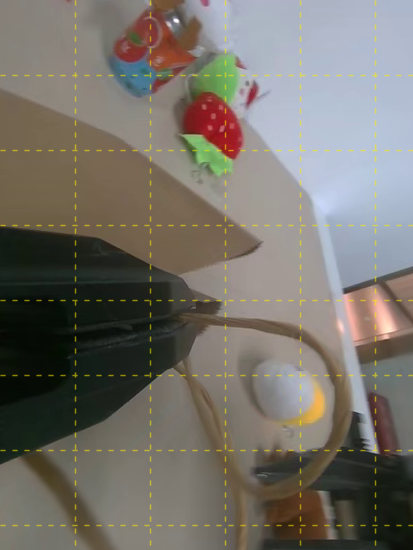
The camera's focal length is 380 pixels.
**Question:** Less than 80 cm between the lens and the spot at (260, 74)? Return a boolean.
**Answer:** true

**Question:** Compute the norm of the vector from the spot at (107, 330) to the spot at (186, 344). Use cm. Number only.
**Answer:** 2.2

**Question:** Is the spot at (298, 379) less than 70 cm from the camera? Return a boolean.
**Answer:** true

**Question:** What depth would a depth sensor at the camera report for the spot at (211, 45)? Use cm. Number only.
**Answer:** 35.4

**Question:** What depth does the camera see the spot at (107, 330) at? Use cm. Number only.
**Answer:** 6.3

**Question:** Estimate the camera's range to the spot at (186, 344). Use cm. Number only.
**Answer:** 8.1

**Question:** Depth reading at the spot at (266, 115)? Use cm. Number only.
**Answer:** 65.7

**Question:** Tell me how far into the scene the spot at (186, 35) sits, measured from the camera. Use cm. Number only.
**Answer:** 34.3

